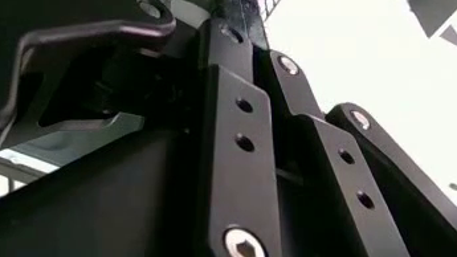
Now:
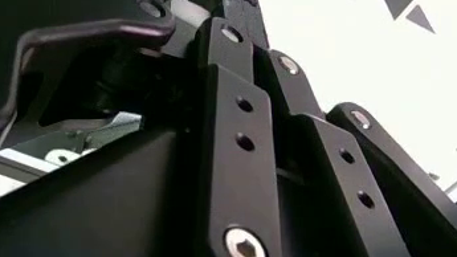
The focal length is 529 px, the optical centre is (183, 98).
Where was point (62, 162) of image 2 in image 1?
hidden
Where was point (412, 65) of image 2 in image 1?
[440, 79]
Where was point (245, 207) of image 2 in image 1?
on the gripper
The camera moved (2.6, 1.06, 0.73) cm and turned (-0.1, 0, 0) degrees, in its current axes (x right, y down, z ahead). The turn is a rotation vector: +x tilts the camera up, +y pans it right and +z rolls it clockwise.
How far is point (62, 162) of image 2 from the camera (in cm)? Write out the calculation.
In image 1: hidden, so can't triangulate
Depth ≈ 26.3 cm
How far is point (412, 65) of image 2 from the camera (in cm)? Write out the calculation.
In image 1: (440, 79)
Lens distortion: small
Corrected for the turn = (440, 79) rotated by (0.1, 0, 0) degrees = (440, 78)
Shift in x = 440 - 412 = 28 px
Pixels from centre = 440 - 183 = 257 px
Depth = (focal length · move right - pixels from centre · move ahead) / shift = (529 · 2.6 - 257 · 0.73) / 28 = (1375.4 - 187.61) / 28 = 1187.79 / 28 = 42.4 cm
